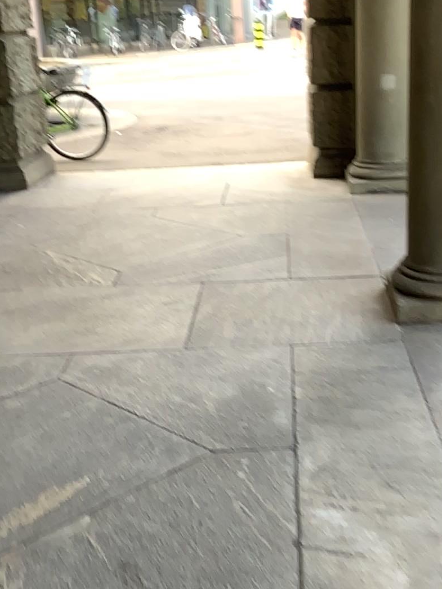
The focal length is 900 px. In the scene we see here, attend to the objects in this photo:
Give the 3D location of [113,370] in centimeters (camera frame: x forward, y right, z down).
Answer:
(384, -45, 32)

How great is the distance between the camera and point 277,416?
332 cm

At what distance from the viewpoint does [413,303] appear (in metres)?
4.15

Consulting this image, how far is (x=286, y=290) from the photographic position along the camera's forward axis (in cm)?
468

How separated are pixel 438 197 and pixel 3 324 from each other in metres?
2.17

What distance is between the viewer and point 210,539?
259 cm

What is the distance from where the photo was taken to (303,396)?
137 inches

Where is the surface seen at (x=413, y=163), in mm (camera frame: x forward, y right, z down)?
(4168, 896, -610)

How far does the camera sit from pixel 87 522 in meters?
2.72

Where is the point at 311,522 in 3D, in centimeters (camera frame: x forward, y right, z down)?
(263, 27, 68)

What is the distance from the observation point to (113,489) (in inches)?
114

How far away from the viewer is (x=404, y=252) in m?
4.32

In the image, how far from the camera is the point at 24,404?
3570 millimetres
